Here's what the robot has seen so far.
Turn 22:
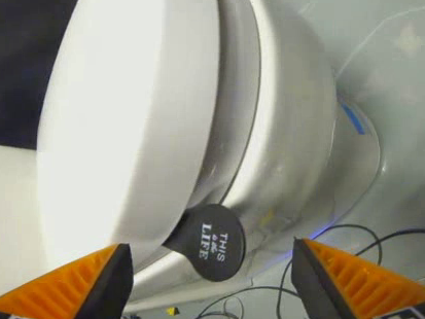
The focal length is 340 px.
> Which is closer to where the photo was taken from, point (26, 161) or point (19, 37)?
Point (26, 161).
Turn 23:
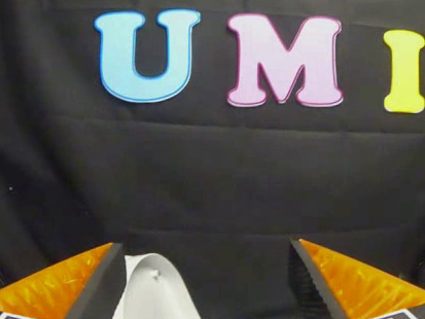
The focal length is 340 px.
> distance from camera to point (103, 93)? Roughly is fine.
Approximately 100 centimetres.
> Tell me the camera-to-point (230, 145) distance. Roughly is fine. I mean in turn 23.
Approximately 101 centimetres.
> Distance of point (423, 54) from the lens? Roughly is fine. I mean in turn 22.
Approximately 44 centimetres.
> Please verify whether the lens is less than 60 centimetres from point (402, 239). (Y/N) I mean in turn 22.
Y.
